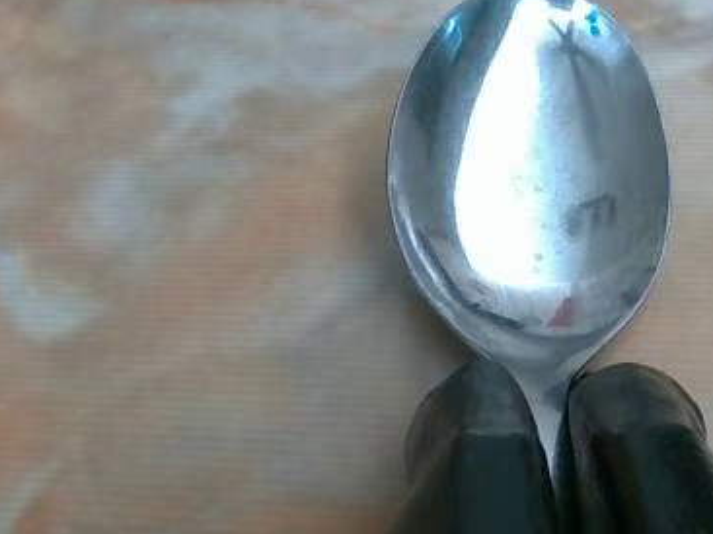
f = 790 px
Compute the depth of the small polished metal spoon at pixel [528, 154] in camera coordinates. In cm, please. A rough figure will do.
12 centimetres or so.

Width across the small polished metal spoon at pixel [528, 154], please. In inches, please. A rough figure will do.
Close to 2 inches.

